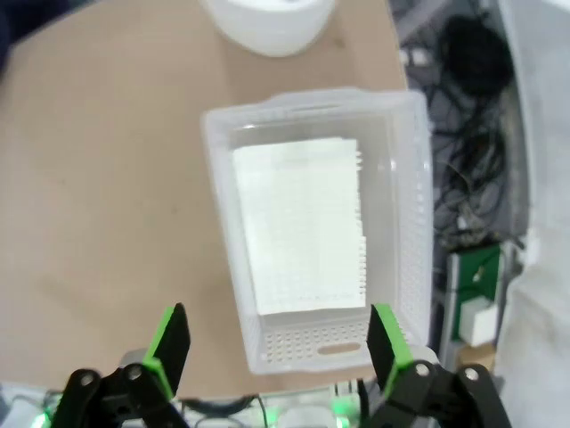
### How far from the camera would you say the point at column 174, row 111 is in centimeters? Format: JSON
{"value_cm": 34.9}

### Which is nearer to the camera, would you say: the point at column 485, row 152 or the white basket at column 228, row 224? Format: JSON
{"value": "white basket at column 228, row 224"}

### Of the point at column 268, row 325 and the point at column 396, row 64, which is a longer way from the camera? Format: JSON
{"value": "point at column 268, row 325"}

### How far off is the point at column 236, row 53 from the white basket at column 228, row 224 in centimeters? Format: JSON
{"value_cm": 19.8}

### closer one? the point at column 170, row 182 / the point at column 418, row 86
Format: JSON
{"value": "point at column 170, row 182"}

